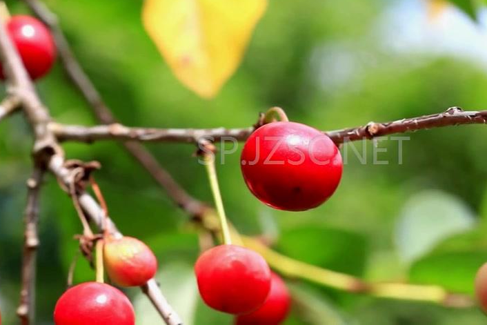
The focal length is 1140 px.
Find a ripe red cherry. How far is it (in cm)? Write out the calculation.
Pixel: (290, 165)
Edge pixels: (241, 152), (340, 179)
Apparent size = √((340 - 241)² + (179 - 152)²) = 103 px
Real size ≈ 1.6 cm
Depth = focal length · real size / apparent size = 1140 · 1.6 / 103 = 17.7 cm
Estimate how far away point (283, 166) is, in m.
0.173
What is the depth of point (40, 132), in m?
0.231
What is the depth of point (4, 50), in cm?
25.7
